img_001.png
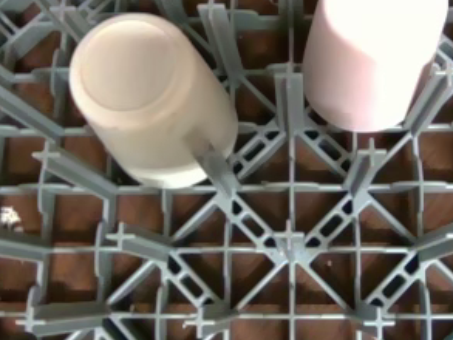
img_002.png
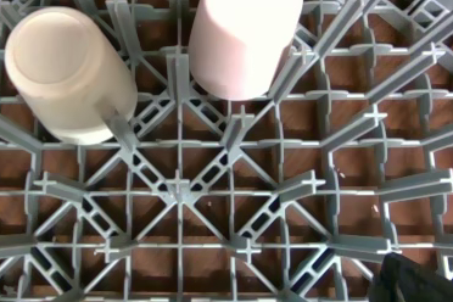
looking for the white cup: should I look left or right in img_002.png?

left

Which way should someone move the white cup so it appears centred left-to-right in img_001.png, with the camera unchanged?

right

